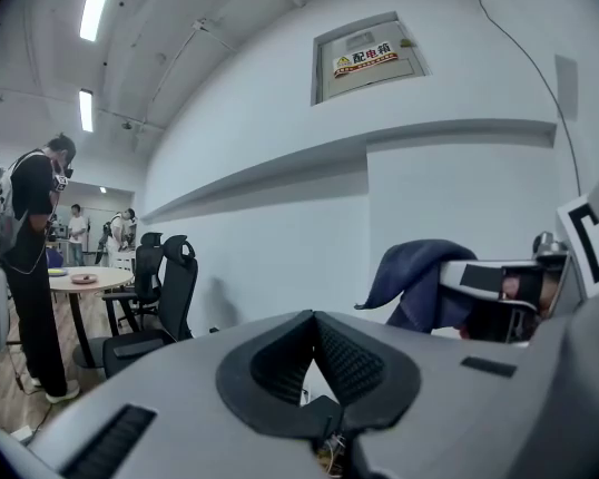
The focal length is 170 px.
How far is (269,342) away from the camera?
0.239 ft

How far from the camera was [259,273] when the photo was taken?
932 millimetres

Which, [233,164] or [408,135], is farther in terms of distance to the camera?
[233,164]

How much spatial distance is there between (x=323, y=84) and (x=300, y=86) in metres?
0.107

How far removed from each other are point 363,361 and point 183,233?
2013 mm

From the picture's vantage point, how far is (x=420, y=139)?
0.388m

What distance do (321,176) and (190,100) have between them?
2302mm

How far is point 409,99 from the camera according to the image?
35.3 centimetres

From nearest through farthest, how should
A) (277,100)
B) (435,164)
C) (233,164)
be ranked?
(435,164), (277,100), (233,164)

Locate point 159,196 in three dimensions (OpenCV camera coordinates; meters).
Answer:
(-1.845, -0.531, 1.839)

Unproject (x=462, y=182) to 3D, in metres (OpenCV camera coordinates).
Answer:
(0.452, -0.154, 0.330)

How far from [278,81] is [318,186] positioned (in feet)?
2.049

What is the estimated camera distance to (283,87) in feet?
2.133

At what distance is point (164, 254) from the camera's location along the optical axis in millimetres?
998

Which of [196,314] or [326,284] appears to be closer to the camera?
[326,284]

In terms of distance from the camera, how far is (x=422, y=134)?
14.99 inches

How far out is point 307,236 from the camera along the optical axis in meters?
0.755

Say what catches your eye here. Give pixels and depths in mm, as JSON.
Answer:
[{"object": "cloth", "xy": [415, 275], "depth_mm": 137}]
